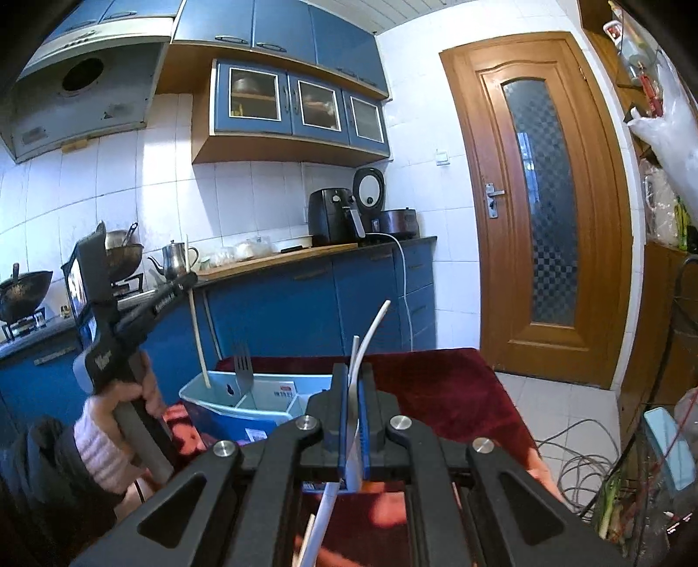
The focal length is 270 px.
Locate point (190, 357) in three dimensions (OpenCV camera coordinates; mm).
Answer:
(-428, 147, 618)

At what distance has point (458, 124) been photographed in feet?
3.722

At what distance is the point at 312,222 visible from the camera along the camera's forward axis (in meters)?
1.269

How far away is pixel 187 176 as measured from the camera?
3.139ft

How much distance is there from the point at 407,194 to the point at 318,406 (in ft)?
5.283

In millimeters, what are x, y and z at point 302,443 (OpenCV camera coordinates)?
(-14, 41, 70)

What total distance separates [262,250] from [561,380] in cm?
164.0

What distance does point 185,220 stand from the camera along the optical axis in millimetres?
985

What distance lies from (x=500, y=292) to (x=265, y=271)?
3.766ft

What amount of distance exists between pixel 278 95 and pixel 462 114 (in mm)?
944

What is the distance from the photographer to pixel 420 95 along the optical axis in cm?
120.2

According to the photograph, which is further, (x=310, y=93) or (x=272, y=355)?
(x=310, y=93)

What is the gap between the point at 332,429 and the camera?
77mm

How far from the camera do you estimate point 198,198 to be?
39.81 inches

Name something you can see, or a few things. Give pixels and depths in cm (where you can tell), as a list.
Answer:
- white curved utensil handle [371, 332]
- dark red cloth-covered table [436, 384]: 40.2 cm
- wooden door [541, 196]: 96.6 cm
- dark fork [243, 371]: 27.5 cm

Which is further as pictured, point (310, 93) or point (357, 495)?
point (310, 93)

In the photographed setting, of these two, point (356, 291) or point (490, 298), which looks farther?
point (490, 298)

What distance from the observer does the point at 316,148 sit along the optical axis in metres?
1.185
